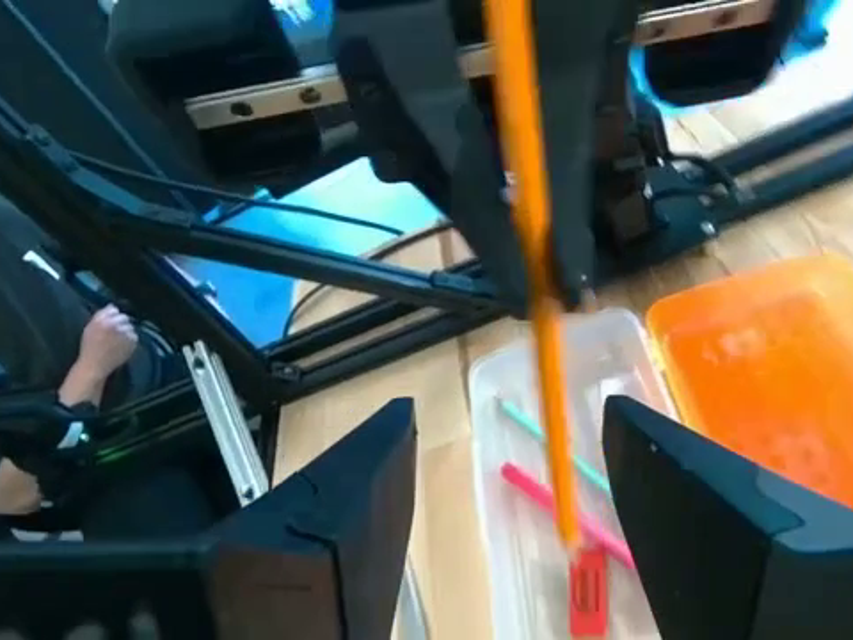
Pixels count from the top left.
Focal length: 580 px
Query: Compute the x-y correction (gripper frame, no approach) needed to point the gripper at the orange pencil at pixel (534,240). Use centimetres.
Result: To line the gripper up with the orange pencil at pixel (534,240) in its own frame, it should move 0.4 cm to the right and 2.9 cm up.
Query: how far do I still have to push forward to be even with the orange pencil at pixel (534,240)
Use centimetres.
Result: Looks like 2.4 cm.
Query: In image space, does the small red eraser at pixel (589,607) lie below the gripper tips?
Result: Yes.
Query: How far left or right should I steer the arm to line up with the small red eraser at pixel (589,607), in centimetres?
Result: Roughly 6.1 cm to the right for the small red eraser at pixel (589,607).
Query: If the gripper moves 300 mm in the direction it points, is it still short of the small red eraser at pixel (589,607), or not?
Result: No
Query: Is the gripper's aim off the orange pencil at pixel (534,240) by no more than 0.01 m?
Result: No
